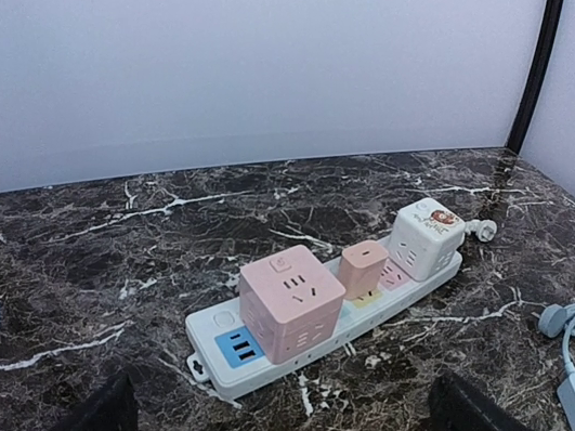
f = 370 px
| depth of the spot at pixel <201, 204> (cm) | 48.6 |
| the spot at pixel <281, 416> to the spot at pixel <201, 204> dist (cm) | 30.1 |
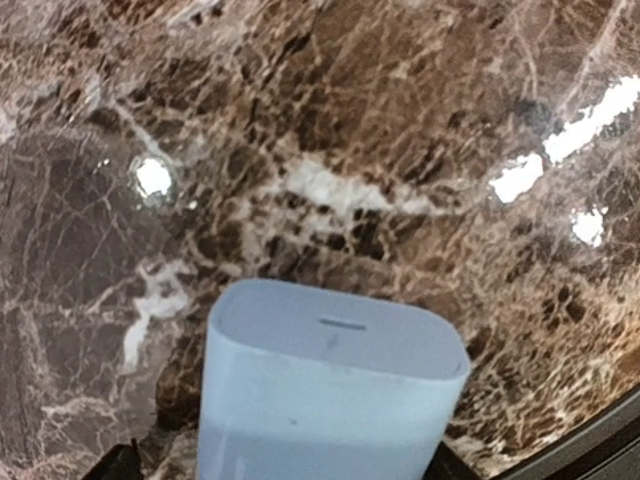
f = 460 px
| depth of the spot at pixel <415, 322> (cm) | 7.9 |
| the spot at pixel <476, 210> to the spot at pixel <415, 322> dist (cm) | 2.4 |
